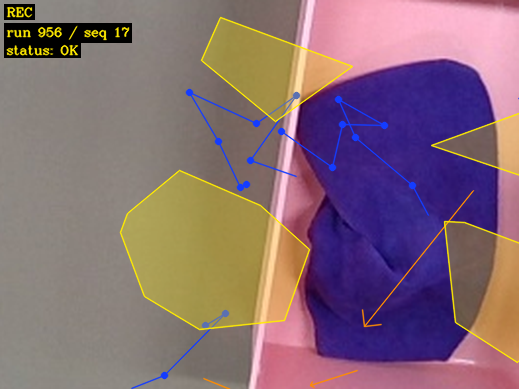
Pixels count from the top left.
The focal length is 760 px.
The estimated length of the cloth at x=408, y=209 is 0.24 m.
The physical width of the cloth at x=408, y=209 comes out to 0.13 m.
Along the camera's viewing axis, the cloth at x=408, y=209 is 0.55 m out.
